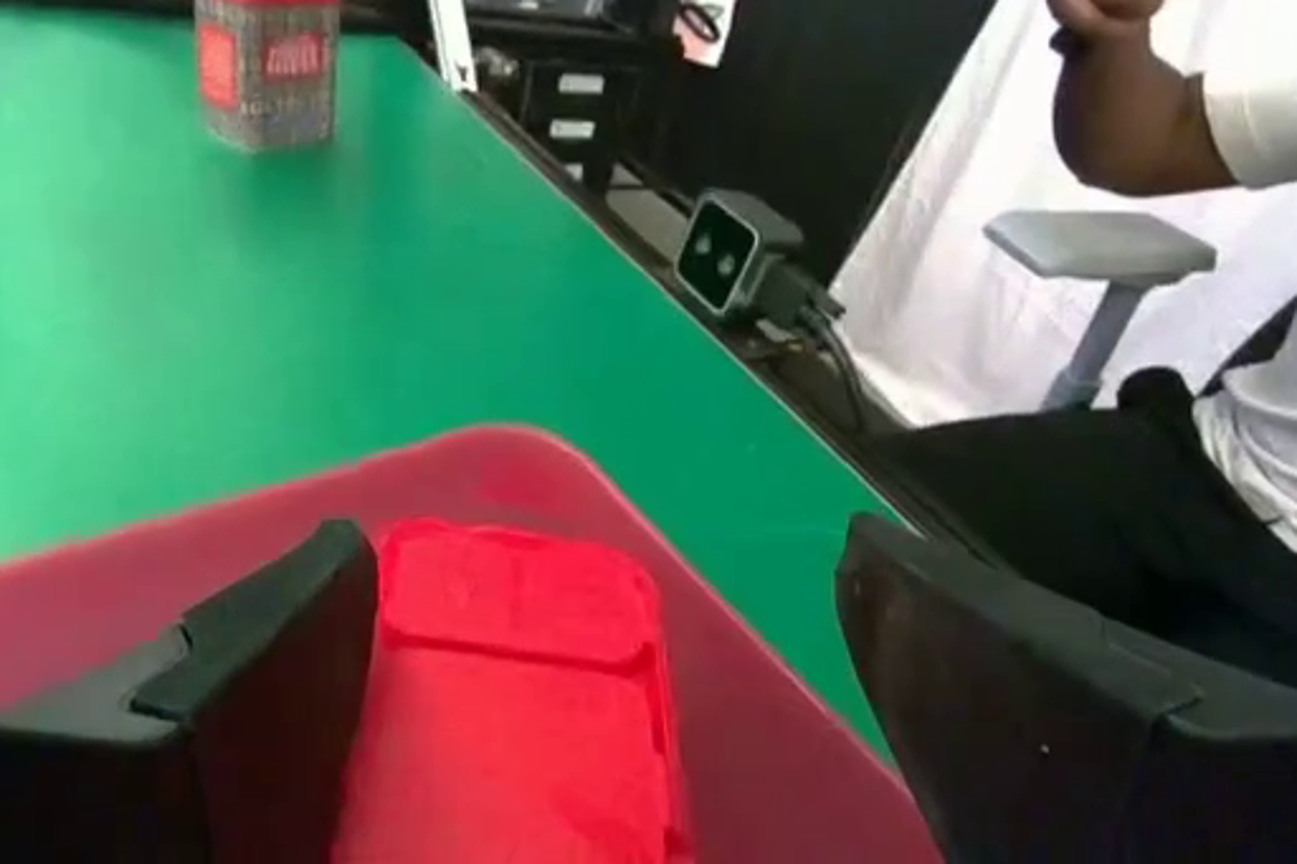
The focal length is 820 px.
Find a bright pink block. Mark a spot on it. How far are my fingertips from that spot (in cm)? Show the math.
Where the fingertips would meet: pixel (606, 560), depth ≈ 11.0 cm
Bright pink block: pixel (520, 687), depth ≈ 9.8 cm
Ahead = object depth - fingertip depth = 9.8 - 11.0 = -1.2 cm
Right of the fingertips ≈ -1.1 cm
Down from the fingertips ≈ 1.3 cm
Total distance = sqrt(ahead^2 + right^2 + down^2) = sqrt((-1.2)^2 + (-1.1)^2 + 1.3^2) = 2.1 cm
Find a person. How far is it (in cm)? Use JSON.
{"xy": [1207, 127], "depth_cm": 66.2}
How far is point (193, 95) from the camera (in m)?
0.490
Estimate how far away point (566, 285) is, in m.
0.394
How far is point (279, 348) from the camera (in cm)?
31.0
